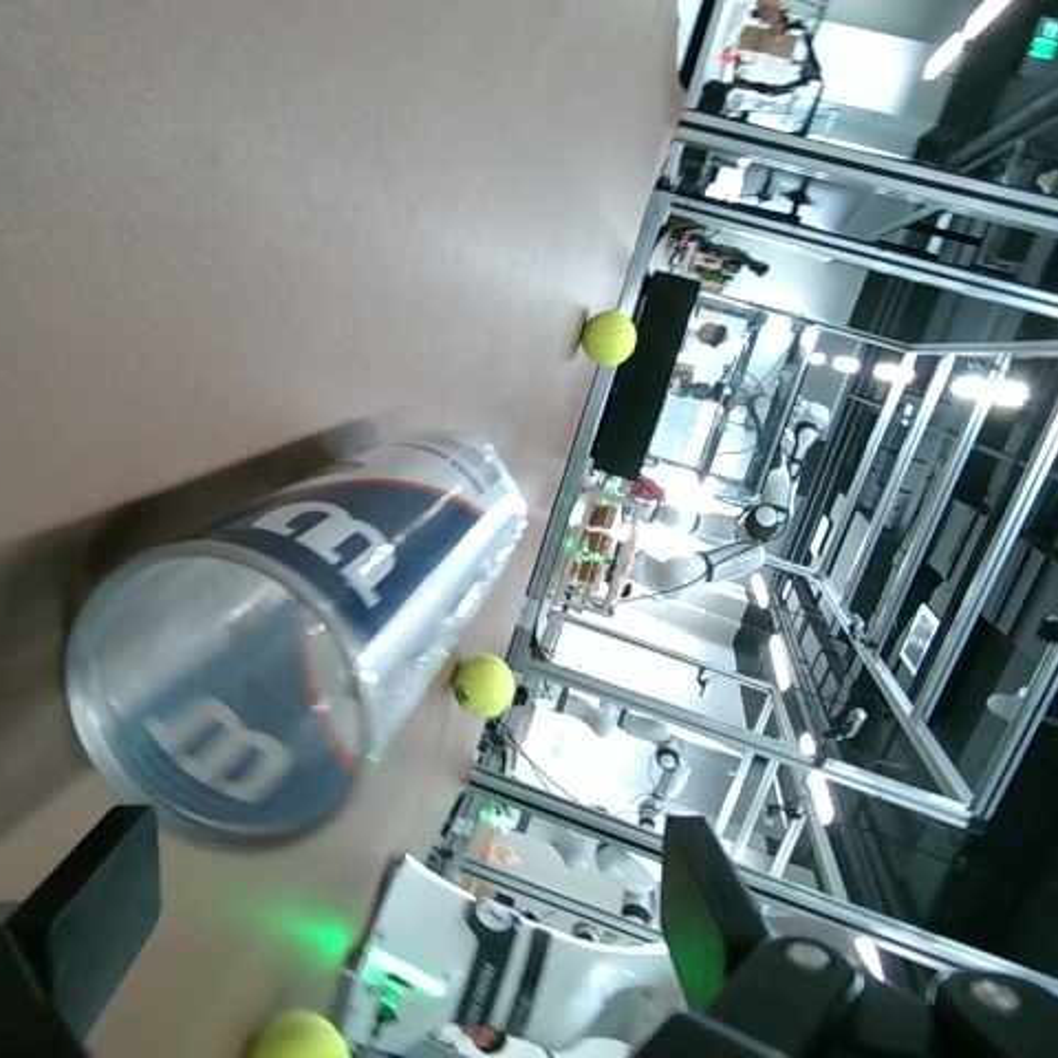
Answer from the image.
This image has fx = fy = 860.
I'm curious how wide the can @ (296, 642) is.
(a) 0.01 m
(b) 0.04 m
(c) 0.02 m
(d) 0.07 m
d
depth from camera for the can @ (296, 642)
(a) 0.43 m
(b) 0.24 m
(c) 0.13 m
b
